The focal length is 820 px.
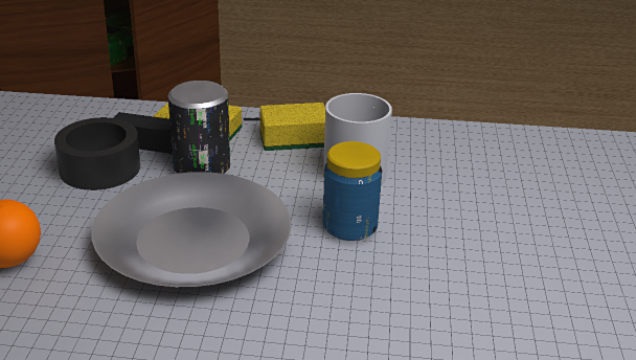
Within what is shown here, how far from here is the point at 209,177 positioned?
100.3cm

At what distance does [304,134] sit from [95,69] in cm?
116.8

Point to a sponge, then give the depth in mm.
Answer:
(292, 126), 1092 mm

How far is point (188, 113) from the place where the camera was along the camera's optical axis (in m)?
0.980

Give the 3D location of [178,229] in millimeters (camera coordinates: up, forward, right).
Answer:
(-57, 939, -160)

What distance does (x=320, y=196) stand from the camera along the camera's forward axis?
3.330 ft

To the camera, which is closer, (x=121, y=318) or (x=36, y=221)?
(x=121, y=318)

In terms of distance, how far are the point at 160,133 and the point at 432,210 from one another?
36.8cm

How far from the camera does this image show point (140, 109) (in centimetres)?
120.1

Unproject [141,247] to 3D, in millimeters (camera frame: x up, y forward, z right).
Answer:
(-75, 908, -196)

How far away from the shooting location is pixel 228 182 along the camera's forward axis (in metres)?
0.997

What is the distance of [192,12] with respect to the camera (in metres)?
2.054

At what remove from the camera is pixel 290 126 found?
1091mm

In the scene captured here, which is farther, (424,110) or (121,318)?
(424,110)

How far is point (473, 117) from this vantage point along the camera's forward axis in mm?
2596

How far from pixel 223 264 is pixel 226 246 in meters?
0.032

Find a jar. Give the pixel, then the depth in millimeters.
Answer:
(351, 190), 896 millimeters

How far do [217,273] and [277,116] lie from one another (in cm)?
30.5

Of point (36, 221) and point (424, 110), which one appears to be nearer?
point (36, 221)

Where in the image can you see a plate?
(191, 229)
